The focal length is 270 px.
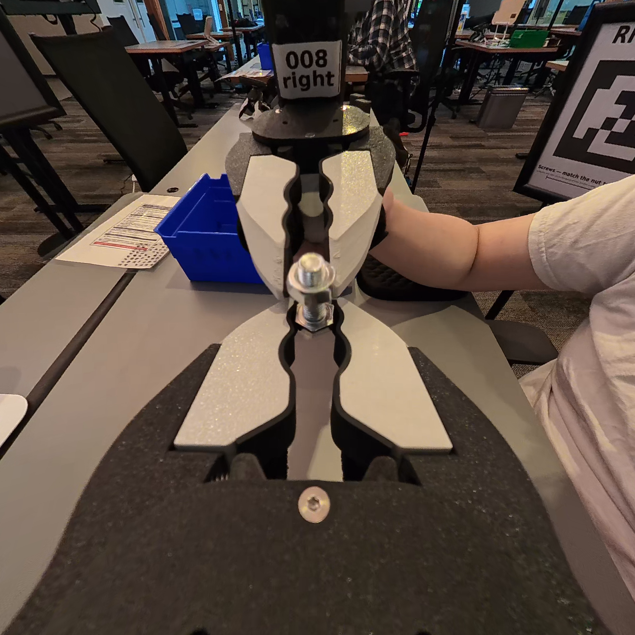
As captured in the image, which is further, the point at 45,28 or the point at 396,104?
the point at 45,28

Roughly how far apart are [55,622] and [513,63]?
5412 millimetres

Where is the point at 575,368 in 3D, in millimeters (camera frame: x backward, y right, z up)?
(-305, 296, -59)

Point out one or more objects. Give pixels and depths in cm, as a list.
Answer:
- bolt (311,309): 10.4 cm
- printed sheet (127,233): 55.7 cm
- nut (311,280): 9.0 cm
- counter (103,343): 37.1 cm
- blue bin (206,250): 39.9 cm

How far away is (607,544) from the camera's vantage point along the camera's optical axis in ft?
0.829

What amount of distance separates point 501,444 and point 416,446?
21 millimetres

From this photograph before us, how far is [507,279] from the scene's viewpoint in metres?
0.341

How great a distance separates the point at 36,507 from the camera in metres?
0.248

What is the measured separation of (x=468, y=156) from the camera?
2.810 meters

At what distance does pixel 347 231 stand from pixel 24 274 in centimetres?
232.0

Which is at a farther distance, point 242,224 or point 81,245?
point 81,245

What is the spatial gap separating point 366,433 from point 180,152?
60.34 inches

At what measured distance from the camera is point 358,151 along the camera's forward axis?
146 mm

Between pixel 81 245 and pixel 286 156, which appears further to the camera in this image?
pixel 81 245

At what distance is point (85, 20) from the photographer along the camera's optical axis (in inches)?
146.62

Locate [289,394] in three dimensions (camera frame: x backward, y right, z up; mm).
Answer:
(-76, -8, -22)

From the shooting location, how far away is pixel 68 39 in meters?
0.798

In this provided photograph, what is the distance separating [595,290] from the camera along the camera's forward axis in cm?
29.9
